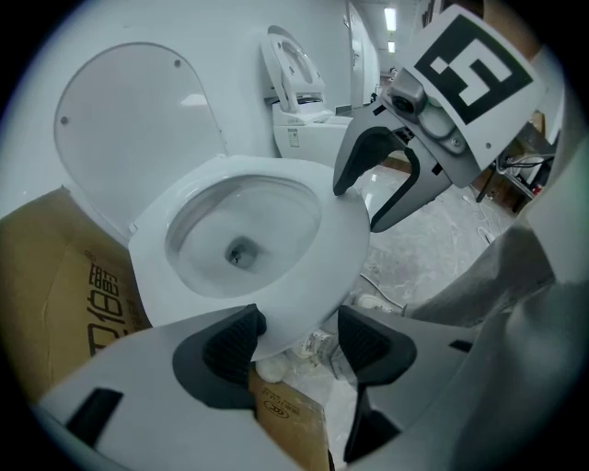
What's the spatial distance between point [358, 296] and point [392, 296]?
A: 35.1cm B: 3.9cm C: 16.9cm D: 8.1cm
C: 16.9cm
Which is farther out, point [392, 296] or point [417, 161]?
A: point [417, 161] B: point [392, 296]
B: point [392, 296]
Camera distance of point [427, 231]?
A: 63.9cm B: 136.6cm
A: 63.9cm
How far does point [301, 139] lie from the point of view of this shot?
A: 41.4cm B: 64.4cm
B: 64.4cm
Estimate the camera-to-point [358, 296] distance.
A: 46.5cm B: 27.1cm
A: 46.5cm
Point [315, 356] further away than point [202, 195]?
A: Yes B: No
A: Yes
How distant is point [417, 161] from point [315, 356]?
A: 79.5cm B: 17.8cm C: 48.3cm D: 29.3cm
C: 48.3cm
